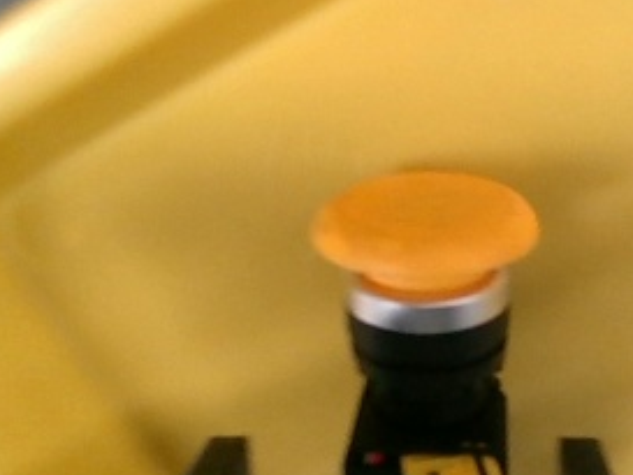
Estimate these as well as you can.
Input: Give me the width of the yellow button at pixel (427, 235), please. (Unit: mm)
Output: 37mm.
